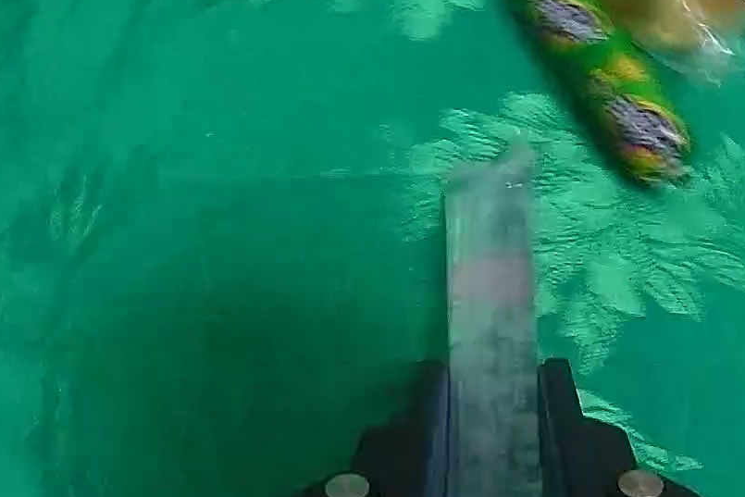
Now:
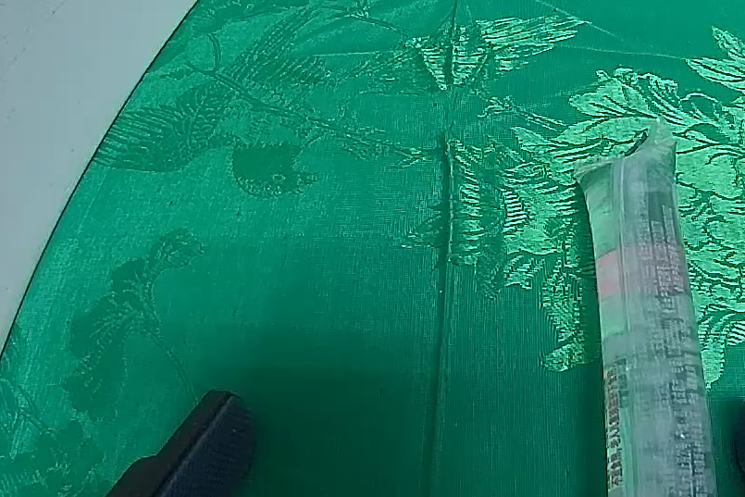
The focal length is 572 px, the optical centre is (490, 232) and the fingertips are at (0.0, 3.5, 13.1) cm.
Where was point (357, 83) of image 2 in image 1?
[2, 256]
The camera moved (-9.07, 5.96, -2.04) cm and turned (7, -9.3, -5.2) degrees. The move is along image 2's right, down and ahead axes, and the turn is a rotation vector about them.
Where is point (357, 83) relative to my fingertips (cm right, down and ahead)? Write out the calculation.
Match in image 1: (2, 256)
Lens distortion: too large to triangulate
Estimated depth: about 17.4 cm
Right of the camera: about -4.2 cm
Down from the camera: about -4.7 cm
Offset = (right, down, depth) - fingertips = (-4.2, -4.7, 17.4) - (0.0, 3.5, 13.1) = (-4.2, -8.2, 4.3) cm
Would the fingertips close on that exact spot? no
